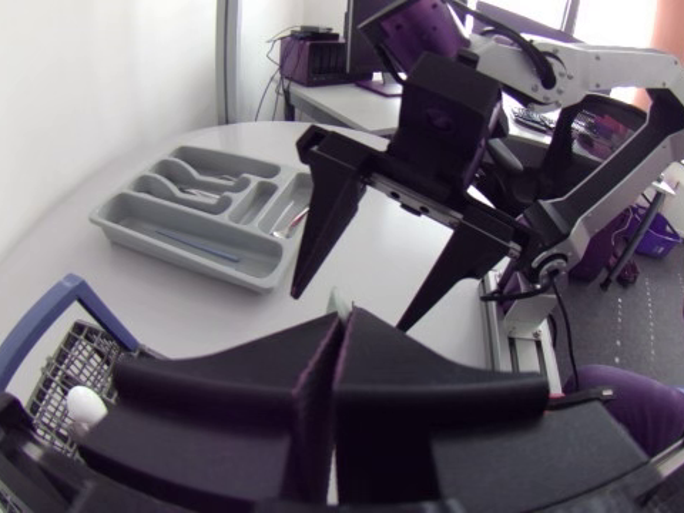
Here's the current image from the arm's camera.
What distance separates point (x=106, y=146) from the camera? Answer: 658 mm.
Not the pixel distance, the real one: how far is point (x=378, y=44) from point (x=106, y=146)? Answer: 822 mm.
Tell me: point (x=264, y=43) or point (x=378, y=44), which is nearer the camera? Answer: Point (x=378, y=44).
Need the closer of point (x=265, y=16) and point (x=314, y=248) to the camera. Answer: Point (x=314, y=248).
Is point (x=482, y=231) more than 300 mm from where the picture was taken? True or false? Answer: False.
